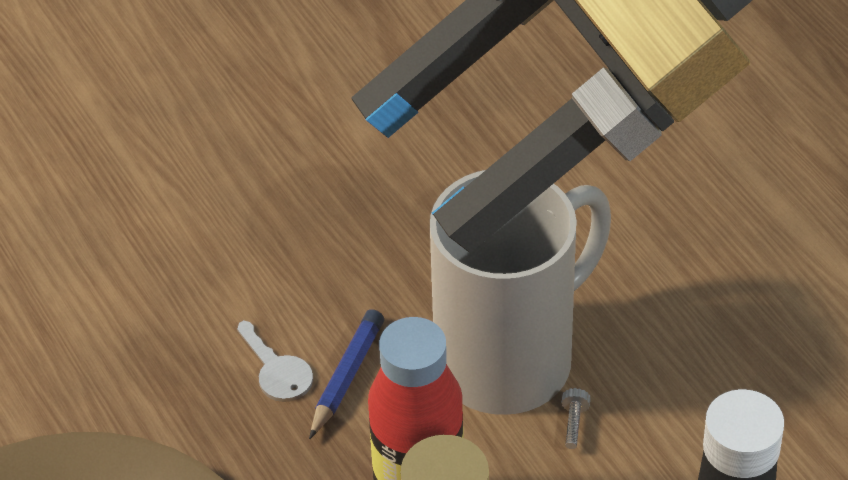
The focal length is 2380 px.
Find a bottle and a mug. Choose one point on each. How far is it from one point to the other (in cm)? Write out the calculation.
Bottle: pixel (411, 394), depth ~ 107.3 cm
Mug: pixel (515, 311), depth ~ 114.7 cm
Offset across the image ~ 6.1 cm
Depth offset = 114.7 - 107.3 = 7.4 cm
Total distance = sqrt(offset across the image**2 + depth offset**2) = sqrt(6.1**2 + 7.4**2) = 9.6 cm
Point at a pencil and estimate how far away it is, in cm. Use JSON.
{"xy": [347, 369], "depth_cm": 121.8}
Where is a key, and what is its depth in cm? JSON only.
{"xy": [278, 369], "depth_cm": 122.8}
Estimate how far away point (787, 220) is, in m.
1.290
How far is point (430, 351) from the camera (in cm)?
106.5
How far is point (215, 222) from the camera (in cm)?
129.9
